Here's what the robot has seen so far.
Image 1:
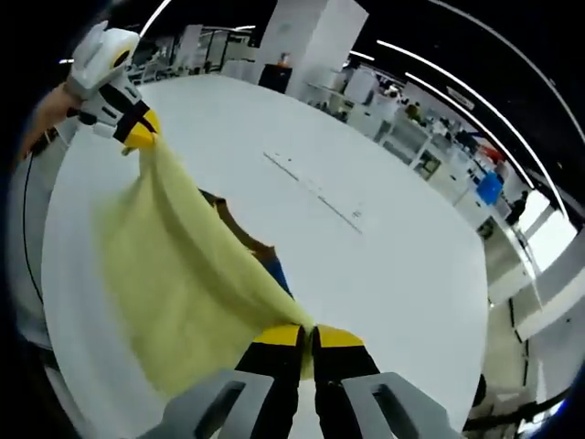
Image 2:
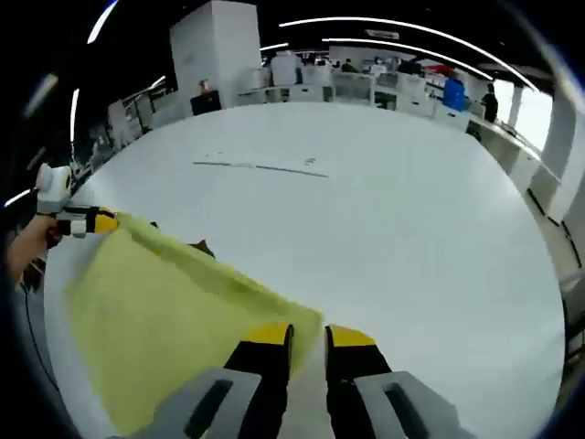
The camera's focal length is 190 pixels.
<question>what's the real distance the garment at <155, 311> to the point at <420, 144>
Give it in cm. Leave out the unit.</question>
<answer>53.2</answer>
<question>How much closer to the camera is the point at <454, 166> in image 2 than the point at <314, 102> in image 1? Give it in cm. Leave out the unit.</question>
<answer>204.3</answer>
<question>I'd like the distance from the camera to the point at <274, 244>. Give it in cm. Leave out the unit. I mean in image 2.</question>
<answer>17.9</answer>
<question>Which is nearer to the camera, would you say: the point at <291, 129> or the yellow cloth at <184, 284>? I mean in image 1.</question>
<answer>yellow cloth at <184, 284></answer>
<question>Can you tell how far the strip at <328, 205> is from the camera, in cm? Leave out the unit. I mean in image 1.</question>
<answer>36.3</answer>
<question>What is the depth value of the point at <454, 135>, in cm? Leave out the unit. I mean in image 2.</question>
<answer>43.6</answer>
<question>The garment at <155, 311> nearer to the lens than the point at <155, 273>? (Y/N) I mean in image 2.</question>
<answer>Y</answer>
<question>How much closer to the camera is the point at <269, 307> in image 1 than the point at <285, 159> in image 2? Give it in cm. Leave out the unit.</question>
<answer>16.7</answer>
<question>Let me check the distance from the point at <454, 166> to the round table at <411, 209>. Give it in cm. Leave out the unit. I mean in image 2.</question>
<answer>22.0</answer>
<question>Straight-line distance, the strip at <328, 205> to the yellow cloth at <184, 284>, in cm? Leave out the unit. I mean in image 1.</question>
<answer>28.2</answer>
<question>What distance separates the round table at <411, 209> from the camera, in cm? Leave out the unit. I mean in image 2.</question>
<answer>20.1</answer>
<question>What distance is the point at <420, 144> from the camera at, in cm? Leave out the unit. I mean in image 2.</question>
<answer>34.8</answer>
